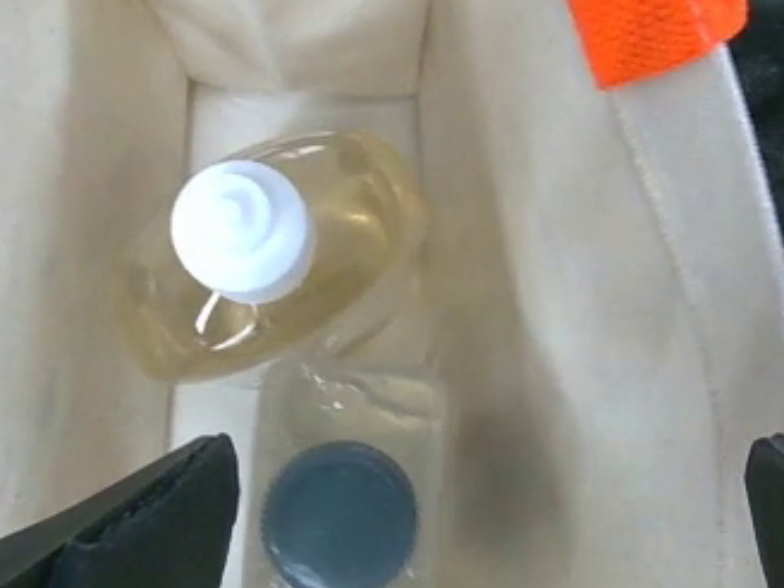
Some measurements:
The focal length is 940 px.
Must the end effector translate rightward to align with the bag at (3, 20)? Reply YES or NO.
NO

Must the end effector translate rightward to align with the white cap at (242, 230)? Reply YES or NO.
NO

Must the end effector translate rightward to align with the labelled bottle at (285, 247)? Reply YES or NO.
NO

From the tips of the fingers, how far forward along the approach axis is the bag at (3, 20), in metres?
0.114 m

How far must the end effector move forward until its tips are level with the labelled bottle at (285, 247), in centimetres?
6.6 cm

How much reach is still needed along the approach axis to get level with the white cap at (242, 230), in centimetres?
6.6 cm

